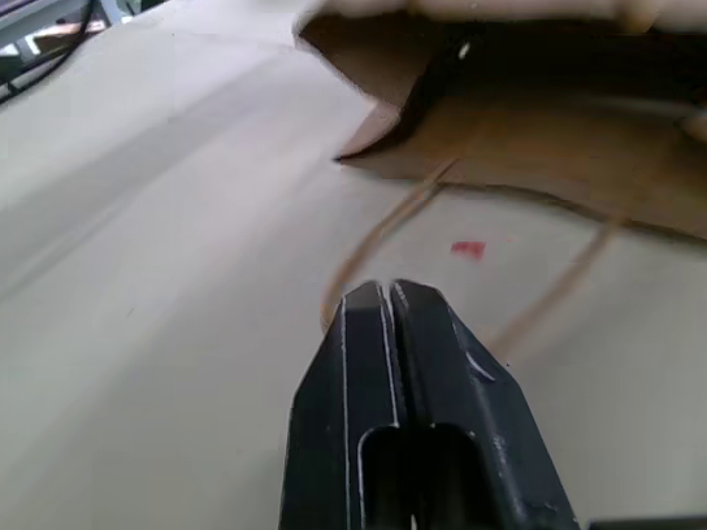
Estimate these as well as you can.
Input: Depth check: is the surface at (79, 182) in front of the surface at (365, 255) from the camera's point of view?
Output: no
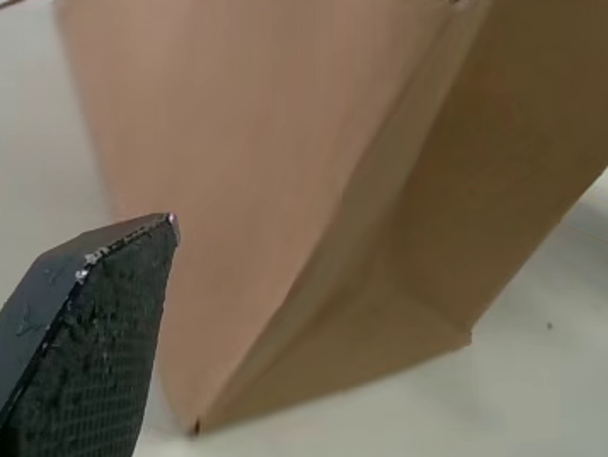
Input: Depth check: is the surface at (80, 348) in front of the surface at (244, 387) from the camera's point of view?
Output: yes
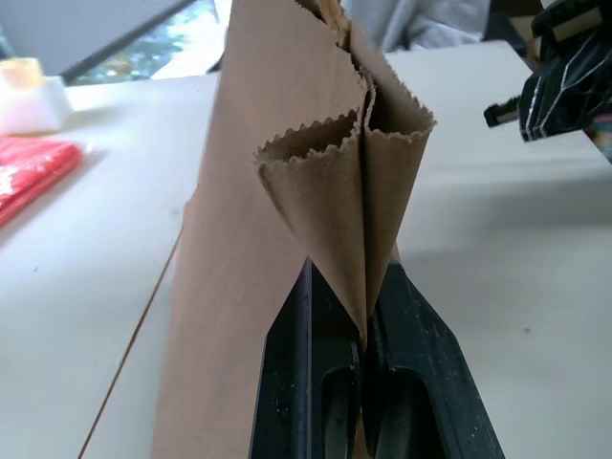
Input: Depth check: is the surface at (395, 18) in front of the surface at (356, 114) from the camera's point of view?
Output: no
